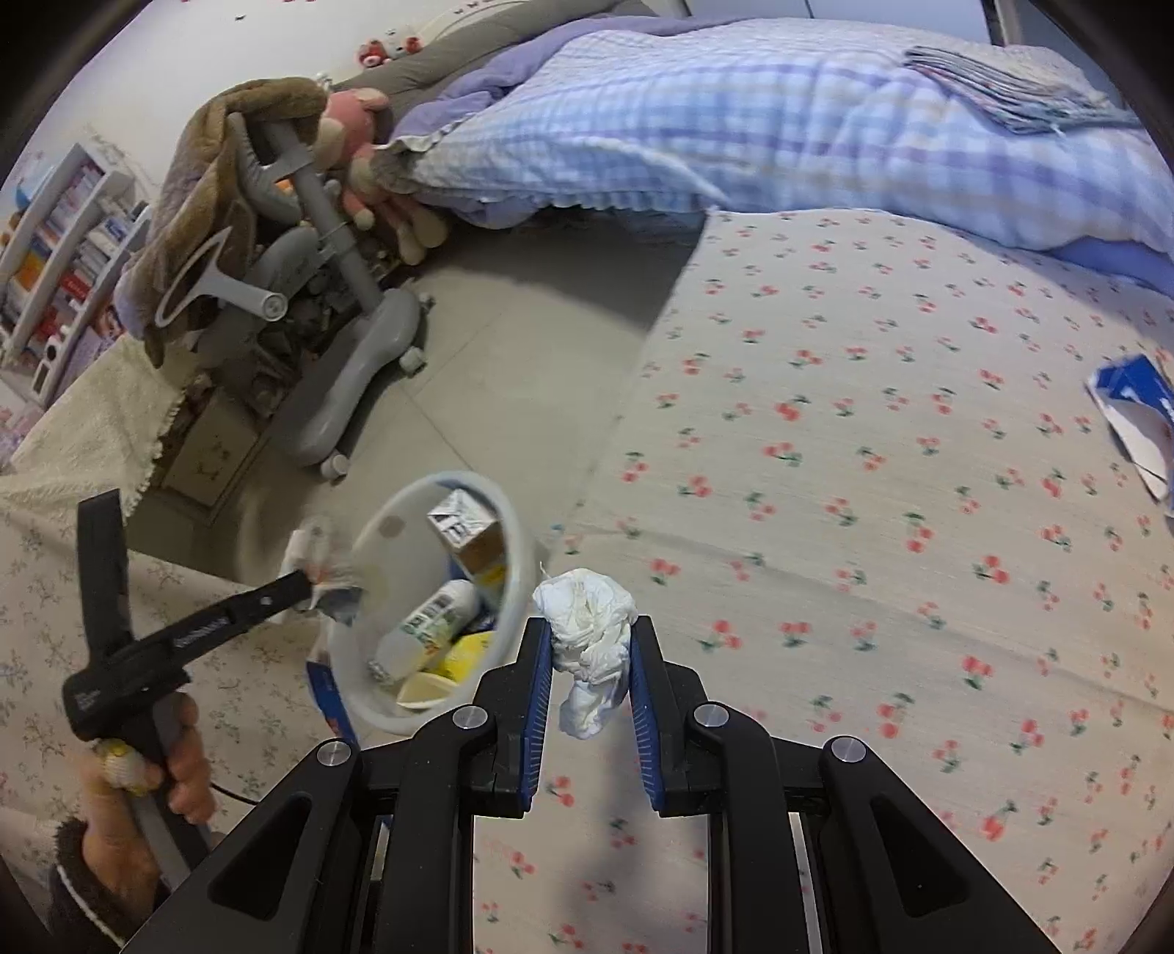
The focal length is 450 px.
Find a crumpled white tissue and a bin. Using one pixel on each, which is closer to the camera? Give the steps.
Crumpled white tissue: pixel (591, 624), depth ~ 11.8 cm
Bin: pixel (367, 544), depth ~ 33.1 cm
Depths: 11.8 < 33.1
Closer to the camera: crumpled white tissue
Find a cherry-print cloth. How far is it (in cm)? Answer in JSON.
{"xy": [881, 514], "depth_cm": 16.9}
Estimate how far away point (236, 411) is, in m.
1.208
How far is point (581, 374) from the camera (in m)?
0.756
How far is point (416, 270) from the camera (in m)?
1.349
